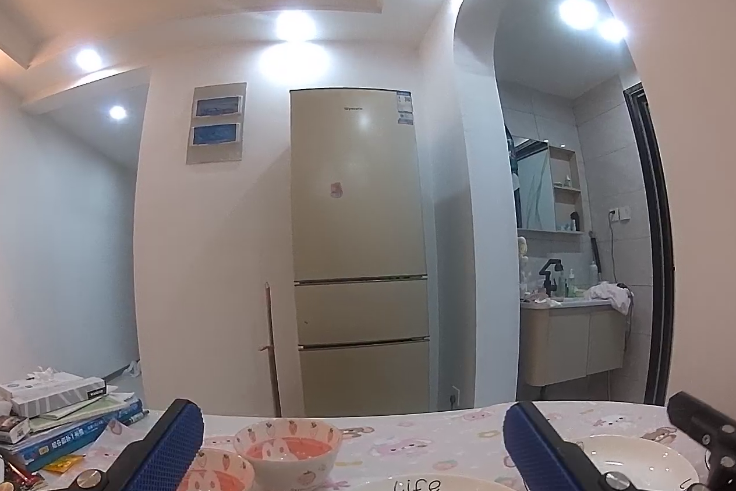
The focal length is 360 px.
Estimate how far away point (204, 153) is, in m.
1.75
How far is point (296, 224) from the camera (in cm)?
133.8
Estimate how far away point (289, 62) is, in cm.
179.0
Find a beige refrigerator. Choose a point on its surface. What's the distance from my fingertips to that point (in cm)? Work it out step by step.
Where the fingertips would meet: pixel (349, 391), depth ≈ 13.1 cm
Beige refrigerator: pixel (357, 218), depth ≈ 136.2 cm
Forward = object depth − fingertip depth = 136.2 − 13.1 = 123.1 cm
Right of the fingertips ≈ 2.7 cm
Down from the fingertips ≈ -34.3 cm
Total distance = √(forward² + right² + down²) = √(123.1² + 2.7² + (-34.3)²) = 127.8 cm
